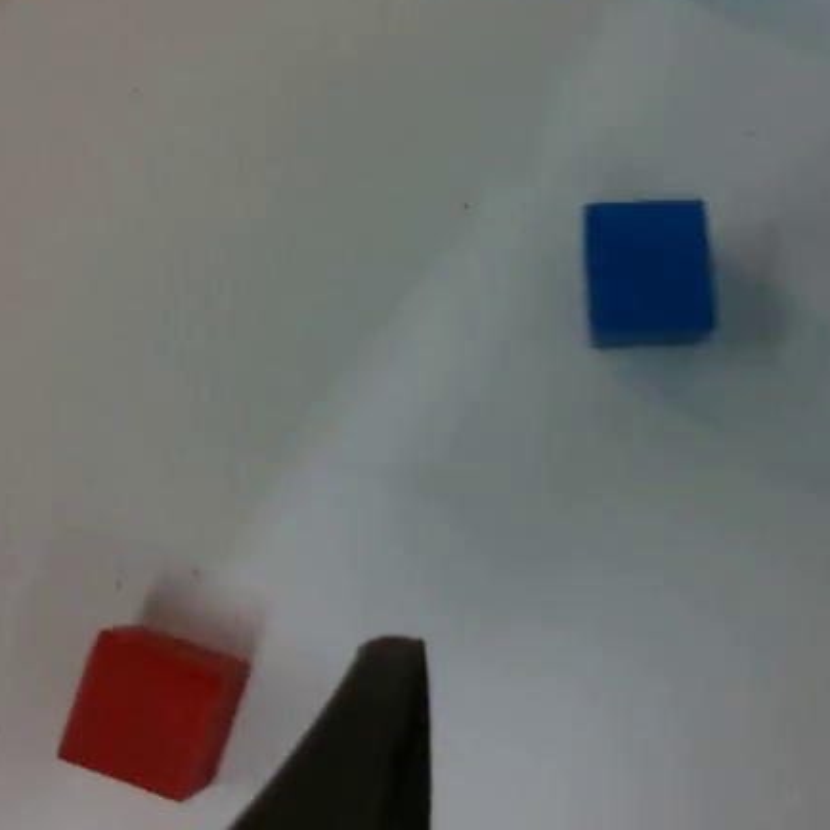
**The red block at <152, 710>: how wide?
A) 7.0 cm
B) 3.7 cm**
B

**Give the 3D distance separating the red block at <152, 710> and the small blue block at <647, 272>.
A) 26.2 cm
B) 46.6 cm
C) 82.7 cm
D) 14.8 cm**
D

